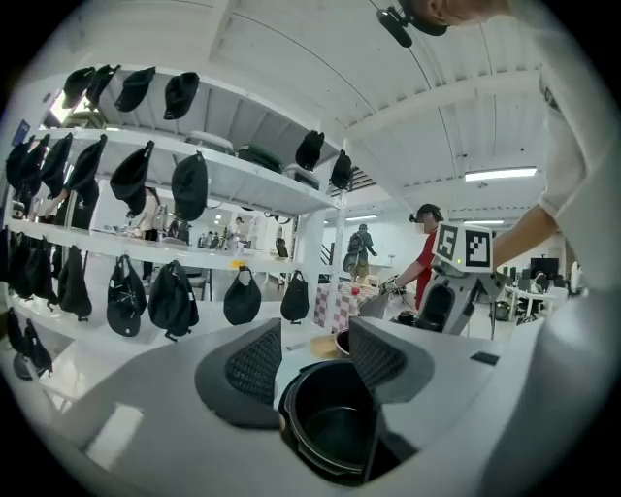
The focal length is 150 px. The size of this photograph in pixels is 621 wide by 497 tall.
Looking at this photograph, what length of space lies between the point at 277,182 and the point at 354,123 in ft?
6.057

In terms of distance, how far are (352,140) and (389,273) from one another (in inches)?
139.32

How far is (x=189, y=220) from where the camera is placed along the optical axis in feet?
1.434

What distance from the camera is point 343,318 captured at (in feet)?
3.816

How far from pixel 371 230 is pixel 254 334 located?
4.956 m

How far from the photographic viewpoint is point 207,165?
51.1 centimetres

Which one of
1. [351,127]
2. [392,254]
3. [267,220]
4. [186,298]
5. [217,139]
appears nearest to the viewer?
[186,298]

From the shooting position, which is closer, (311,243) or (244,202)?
(244,202)

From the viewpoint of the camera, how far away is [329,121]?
1544mm

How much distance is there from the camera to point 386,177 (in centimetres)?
256.5

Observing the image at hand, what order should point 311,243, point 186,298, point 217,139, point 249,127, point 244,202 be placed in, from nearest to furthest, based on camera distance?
point 186,298 < point 217,139 < point 249,127 < point 244,202 < point 311,243

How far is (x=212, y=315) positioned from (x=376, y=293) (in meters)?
1.458

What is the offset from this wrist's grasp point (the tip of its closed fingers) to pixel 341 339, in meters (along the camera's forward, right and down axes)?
(0.425, 0.107, 0.326)

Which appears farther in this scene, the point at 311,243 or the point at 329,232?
the point at 329,232

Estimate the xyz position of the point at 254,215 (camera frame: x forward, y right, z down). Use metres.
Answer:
(4.840, -2.015, -1.064)

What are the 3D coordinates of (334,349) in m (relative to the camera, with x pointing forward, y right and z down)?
(0.568, 0.095, 0.459)

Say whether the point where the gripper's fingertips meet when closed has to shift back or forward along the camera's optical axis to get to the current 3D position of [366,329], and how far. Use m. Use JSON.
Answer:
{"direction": "back", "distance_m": 0.033}

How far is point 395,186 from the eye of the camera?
2821 mm

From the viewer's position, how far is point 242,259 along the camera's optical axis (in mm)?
566

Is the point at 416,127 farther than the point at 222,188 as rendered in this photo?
Yes

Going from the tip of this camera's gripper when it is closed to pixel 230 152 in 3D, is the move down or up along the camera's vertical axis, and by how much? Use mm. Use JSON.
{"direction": "up", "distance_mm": 588}

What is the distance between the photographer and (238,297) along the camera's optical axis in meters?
0.514

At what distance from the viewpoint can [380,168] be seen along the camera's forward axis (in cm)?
239.5

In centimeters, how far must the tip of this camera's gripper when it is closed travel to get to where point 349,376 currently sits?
27.3

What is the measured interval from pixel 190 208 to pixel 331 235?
4.684 meters

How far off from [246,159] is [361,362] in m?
0.945

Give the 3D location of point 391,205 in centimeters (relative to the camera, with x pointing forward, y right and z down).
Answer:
(395.0, 232.4, -122.1)
